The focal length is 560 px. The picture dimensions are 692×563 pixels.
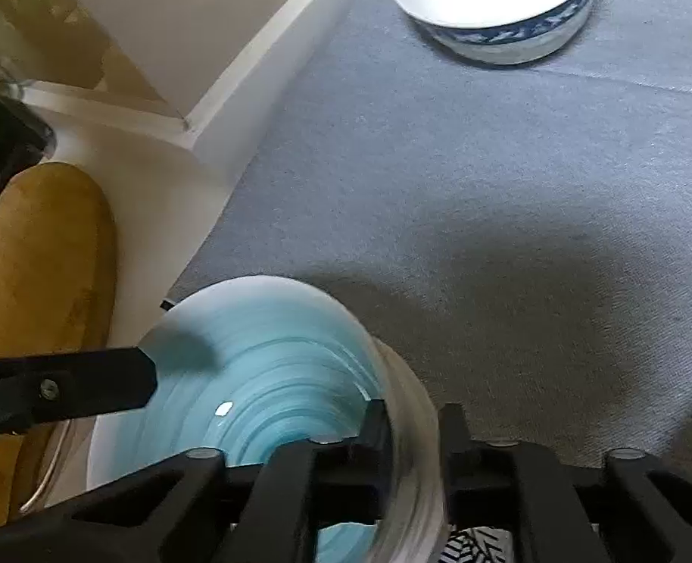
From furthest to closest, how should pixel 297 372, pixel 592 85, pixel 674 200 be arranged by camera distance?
1. pixel 592 85
2. pixel 674 200
3. pixel 297 372

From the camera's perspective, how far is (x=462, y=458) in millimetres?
96

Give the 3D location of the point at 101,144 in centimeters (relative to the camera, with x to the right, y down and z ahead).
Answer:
(-19.3, -10.6, 40.8)

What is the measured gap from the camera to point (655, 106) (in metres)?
0.239

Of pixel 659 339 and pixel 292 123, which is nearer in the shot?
pixel 659 339

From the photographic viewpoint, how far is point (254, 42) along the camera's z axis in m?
0.306

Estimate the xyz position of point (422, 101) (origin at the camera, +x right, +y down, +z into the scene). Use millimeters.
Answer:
(41, -100, 301)

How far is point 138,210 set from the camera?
0.369 meters

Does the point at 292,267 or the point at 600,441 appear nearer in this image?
the point at 600,441

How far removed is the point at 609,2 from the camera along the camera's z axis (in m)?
0.274

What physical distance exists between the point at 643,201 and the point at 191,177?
0.836ft

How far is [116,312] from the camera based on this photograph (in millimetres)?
336

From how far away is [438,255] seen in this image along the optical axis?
257 millimetres

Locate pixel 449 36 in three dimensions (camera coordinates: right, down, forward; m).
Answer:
(0.048, -0.121, 0.259)

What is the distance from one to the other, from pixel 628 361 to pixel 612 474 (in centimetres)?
13.5

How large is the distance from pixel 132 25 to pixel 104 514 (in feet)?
0.816

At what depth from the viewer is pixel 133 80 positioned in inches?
11.14

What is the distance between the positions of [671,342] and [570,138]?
11.2 cm

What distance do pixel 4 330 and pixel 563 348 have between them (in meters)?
0.357

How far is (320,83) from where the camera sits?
1.064 ft

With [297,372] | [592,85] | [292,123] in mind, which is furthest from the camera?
[292,123]

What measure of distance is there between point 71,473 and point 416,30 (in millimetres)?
336

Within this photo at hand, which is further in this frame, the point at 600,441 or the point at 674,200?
the point at 674,200
